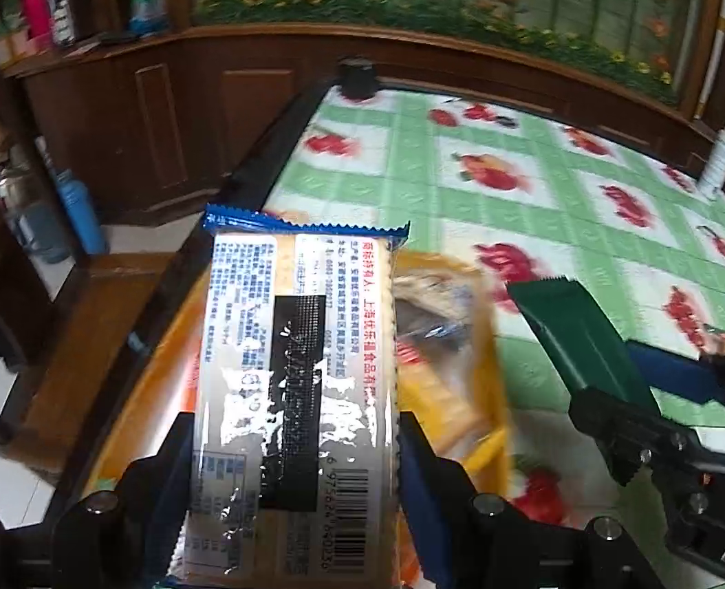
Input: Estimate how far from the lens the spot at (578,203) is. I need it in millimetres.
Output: 455 mm
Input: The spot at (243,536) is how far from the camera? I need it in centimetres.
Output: 8.7 cm
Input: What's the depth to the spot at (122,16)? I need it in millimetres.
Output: 1027 mm
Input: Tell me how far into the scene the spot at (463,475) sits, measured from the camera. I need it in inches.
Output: 3.5 in
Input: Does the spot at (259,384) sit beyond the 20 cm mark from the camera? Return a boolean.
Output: false
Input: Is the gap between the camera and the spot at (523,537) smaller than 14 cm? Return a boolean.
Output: true
